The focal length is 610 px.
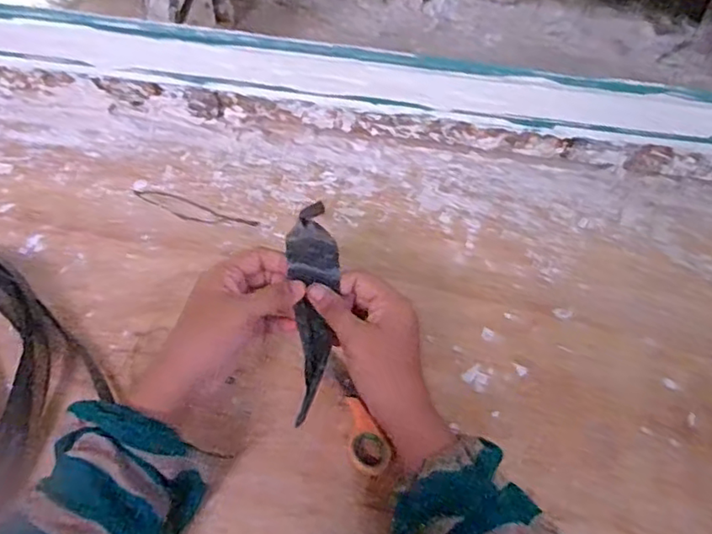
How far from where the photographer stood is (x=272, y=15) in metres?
2.600

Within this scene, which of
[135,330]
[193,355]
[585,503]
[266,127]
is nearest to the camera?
[193,355]

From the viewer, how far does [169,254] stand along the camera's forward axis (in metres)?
0.572

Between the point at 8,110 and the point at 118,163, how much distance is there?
14.9cm

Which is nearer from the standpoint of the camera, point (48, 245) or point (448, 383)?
point (448, 383)

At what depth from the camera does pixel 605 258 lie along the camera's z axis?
1.998ft

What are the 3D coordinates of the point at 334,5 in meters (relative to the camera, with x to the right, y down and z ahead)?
(-0.086, -1.053, 2.479)

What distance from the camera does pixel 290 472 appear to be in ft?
1.520

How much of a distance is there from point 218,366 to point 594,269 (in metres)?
0.380

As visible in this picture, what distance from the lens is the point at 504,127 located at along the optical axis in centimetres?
64.8

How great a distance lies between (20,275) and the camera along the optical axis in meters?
0.515

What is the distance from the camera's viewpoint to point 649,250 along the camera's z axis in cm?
62.3

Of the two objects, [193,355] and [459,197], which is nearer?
[193,355]

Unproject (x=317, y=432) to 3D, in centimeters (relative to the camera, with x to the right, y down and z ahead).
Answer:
(-3.0, 13.1, 47.7)

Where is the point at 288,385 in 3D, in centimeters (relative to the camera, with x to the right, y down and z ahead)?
(-5.5, 9.6, 49.1)

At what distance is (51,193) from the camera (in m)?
0.605

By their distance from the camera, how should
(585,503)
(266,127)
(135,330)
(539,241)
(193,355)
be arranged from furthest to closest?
(266,127)
(539,241)
(135,330)
(585,503)
(193,355)

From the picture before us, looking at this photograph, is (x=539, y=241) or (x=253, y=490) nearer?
(x=253, y=490)

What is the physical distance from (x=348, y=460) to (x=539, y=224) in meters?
0.316

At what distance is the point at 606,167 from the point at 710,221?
12.2cm

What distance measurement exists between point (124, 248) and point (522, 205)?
400mm

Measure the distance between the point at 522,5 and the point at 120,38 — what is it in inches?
84.60

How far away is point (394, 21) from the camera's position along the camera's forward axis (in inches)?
94.01
